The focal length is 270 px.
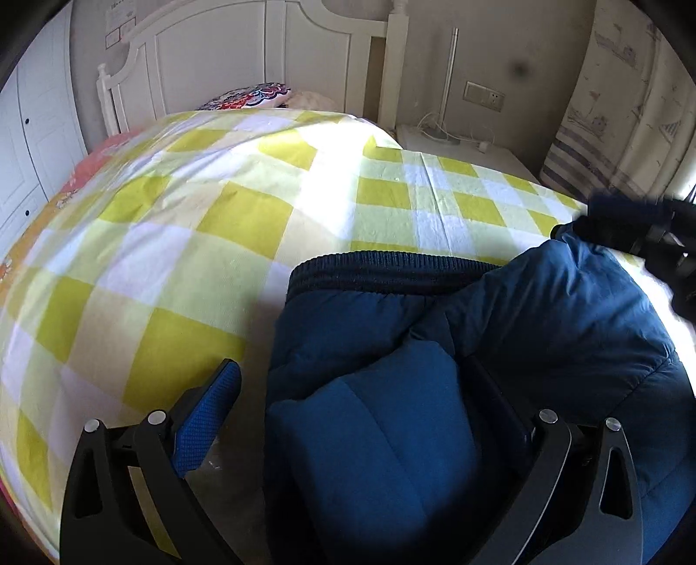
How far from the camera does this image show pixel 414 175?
328 millimetres

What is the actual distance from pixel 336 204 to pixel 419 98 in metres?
0.928

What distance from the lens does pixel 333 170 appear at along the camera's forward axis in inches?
11.13

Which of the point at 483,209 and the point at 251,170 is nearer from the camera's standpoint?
the point at 251,170

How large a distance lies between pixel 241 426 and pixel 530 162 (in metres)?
1.387

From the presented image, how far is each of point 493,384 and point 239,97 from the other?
95.1cm

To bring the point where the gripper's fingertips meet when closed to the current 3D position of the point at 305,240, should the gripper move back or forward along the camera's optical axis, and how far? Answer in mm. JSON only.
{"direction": "forward", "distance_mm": 71}

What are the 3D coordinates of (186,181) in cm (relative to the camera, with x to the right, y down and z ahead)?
(-14.7, -9.7, 19.3)

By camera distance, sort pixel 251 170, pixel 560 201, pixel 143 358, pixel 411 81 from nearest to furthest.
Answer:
1. pixel 143 358
2. pixel 251 170
3. pixel 560 201
4. pixel 411 81

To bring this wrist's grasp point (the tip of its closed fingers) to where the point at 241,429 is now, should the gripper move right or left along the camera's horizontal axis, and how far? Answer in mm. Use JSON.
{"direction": "left", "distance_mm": 54}

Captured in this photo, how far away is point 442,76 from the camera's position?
733 mm

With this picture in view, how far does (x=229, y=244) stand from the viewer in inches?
6.64

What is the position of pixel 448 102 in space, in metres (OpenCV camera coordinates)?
(0.394, -0.750, 0.820)

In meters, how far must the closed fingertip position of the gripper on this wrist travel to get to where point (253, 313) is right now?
0.063

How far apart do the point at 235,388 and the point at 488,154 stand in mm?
1055

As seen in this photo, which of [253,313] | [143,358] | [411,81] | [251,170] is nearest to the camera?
[143,358]

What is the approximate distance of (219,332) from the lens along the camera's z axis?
0.134 m

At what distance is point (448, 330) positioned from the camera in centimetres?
10.8

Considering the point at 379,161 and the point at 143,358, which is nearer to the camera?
the point at 143,358

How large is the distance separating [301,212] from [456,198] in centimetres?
20.2

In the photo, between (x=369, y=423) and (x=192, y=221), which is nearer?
(x=369, y=423)

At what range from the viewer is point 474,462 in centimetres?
6.6

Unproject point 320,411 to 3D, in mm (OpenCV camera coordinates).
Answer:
(-9, 36, 73)

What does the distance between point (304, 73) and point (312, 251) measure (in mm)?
1000

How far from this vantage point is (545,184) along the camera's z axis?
73.6 centimetres

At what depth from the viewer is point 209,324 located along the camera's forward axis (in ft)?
0.441

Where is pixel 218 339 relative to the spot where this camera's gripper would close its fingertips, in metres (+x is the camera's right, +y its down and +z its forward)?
(-0.072, -0.008, 0.001)
